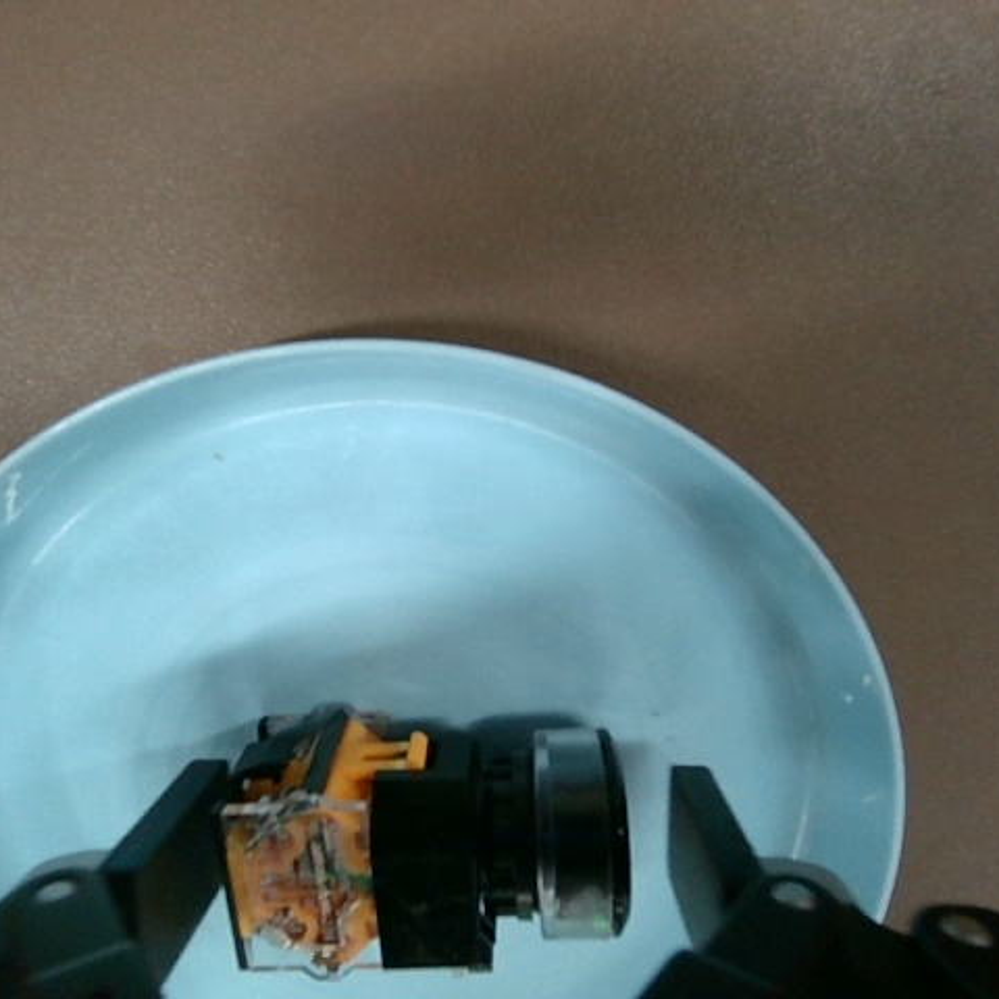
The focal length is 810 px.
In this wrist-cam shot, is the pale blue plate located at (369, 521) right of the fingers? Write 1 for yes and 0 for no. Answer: 0
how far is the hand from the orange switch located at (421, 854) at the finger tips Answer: My estimate: 3.6 cm.
